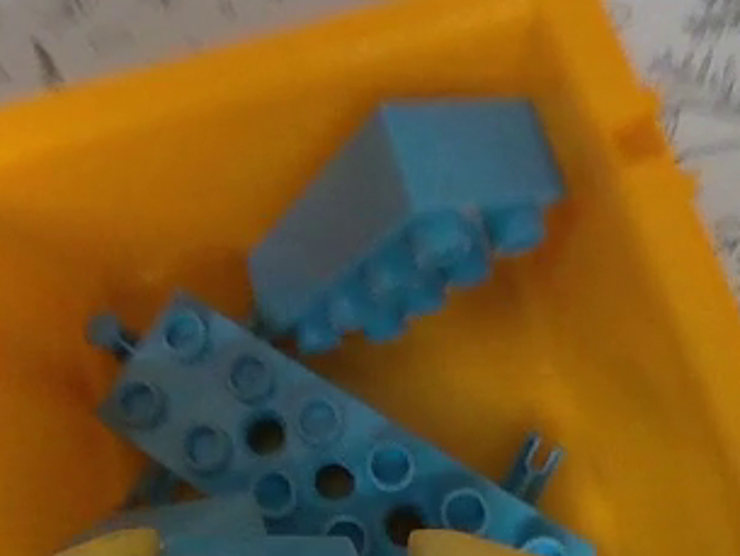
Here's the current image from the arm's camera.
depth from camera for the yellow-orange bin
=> About 16.6cm
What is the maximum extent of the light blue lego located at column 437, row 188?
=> About 6.4cm
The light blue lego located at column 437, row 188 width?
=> About 3.0cm
